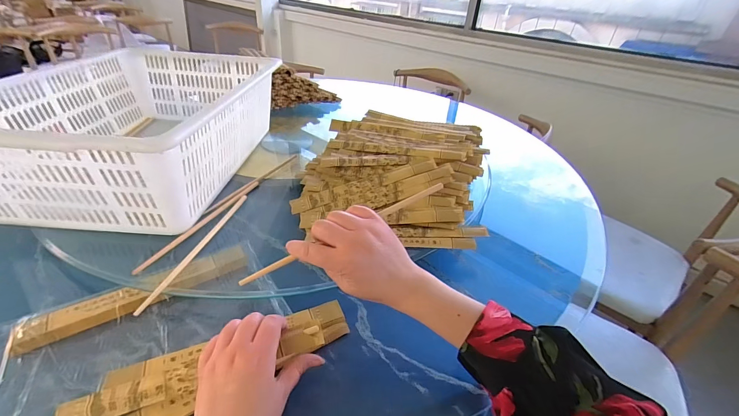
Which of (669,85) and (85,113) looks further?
(669,85)

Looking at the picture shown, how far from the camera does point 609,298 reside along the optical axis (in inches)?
35.07

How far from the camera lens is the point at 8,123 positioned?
509mm

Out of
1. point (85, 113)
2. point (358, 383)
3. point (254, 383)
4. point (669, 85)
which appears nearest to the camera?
point (254, 383)

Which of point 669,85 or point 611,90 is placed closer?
point 669,85

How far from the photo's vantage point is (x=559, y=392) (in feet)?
0.973

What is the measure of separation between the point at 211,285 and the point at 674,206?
151.0cm

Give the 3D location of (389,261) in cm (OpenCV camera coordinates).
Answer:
(2.2, 5.6, 35.2)

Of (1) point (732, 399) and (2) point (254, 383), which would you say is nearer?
(2) point (254, 383)

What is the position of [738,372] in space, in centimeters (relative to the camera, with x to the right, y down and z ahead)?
(93.4, 41.7, 84.2)

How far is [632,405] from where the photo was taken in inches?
10.86

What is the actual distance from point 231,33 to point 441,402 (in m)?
2.389

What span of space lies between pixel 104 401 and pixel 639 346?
0.970 metres

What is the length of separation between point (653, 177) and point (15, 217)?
1762 mm

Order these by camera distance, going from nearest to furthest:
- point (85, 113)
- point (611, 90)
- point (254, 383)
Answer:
point (254, 383), point (85, 113), point (611, 90)

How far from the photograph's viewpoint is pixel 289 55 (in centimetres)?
220.5

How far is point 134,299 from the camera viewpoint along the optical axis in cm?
41.8

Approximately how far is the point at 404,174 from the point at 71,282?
504mm

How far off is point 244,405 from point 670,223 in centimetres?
156.6

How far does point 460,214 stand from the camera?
516 mm

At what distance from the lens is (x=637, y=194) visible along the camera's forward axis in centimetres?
139.2

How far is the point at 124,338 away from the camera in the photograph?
393 millimetres

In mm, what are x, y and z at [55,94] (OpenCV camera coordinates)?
(-549, -197, 581)
